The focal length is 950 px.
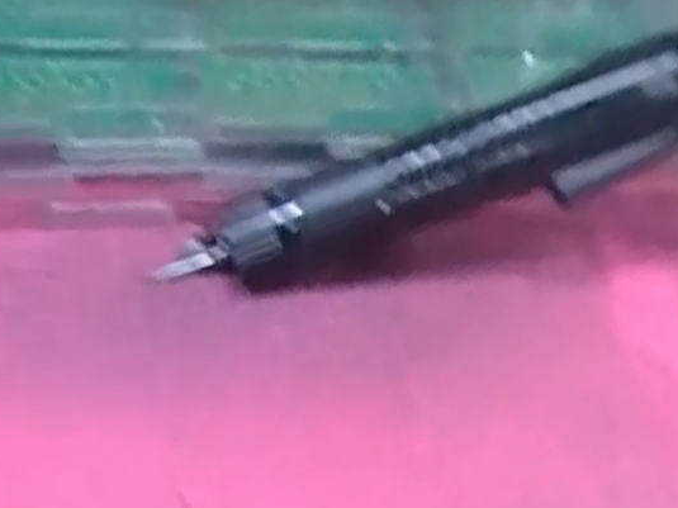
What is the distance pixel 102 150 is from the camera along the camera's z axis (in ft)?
1.17

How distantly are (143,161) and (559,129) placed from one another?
154mm

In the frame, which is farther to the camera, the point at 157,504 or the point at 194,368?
the point at 194,368

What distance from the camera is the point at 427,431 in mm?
297

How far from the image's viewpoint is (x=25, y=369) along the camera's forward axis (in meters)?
0.34

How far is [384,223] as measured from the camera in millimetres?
343

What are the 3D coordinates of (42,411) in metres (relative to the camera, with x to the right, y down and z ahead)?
(-0.102, 0.054, 0.328)

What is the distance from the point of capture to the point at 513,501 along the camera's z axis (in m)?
0.28

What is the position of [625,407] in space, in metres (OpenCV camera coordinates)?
(0.093, 0.050, 0.306)

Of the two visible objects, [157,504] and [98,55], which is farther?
[98,55]

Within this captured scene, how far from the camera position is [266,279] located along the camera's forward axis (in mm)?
355

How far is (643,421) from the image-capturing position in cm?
30.4

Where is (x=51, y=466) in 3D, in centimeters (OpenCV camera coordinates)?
(-9.6, 7.1, 31.8)

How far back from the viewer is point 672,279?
0.36 m

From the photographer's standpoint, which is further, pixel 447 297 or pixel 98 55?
pixel 98 55

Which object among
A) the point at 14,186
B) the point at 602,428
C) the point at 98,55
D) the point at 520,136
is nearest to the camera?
the point at 602,428

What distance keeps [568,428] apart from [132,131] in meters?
0.19

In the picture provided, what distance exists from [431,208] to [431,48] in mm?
118

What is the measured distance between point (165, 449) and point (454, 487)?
0.10m

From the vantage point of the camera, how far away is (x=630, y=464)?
29.4 centimetres

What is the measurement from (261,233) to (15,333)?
0.310 feet

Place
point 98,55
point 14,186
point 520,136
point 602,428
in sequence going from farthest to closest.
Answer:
point 98,55 → point 14,186 → point 520,136 → point 602,428

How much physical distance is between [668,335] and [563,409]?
0.06m
